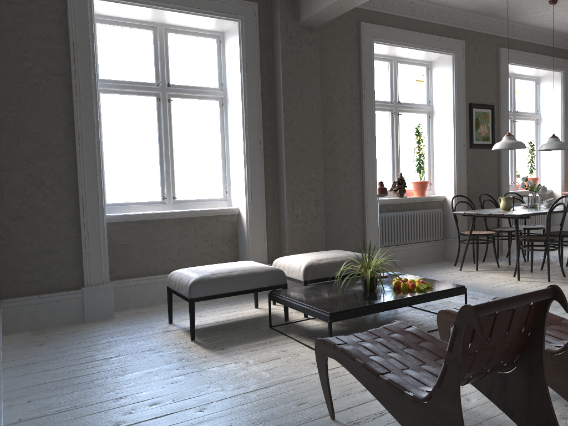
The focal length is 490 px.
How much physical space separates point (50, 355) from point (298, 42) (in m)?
3.62

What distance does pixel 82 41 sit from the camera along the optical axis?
13.6 feet

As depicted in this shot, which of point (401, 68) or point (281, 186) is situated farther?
point (401, 68)

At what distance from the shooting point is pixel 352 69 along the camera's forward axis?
5.67 metres

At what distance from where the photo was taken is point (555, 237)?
18.0ft

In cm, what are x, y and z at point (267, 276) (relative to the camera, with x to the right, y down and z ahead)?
(-31, 51, 394)

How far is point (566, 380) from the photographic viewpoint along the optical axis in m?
2.24

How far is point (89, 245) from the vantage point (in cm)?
422

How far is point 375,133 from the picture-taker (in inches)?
230

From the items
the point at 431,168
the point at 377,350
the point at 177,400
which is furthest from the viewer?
the point at 431,168

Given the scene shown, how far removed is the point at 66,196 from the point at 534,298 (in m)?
3.72

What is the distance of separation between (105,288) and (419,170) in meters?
4.20

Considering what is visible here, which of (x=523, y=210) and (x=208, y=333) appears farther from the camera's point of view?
(x=523, y=210)

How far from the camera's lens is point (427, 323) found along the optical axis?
3878mm

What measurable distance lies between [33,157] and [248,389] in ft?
8.85

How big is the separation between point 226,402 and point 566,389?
1.65 metres

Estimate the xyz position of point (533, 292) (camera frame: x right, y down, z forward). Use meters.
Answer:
(0.84, 0.29, 1.81)

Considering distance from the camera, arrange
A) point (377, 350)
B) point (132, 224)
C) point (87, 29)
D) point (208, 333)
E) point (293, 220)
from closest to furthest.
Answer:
point (377, 350) < point (208, 333) < point (87, 29) < point (132, 224) < point (293, 220)

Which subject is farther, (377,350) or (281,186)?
(281,186)

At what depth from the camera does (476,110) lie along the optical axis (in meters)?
6.80

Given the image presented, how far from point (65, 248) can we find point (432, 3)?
196 inches

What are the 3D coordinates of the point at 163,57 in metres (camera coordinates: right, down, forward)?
(-1.41, -1.54, 4.89)

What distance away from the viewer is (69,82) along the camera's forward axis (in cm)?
412
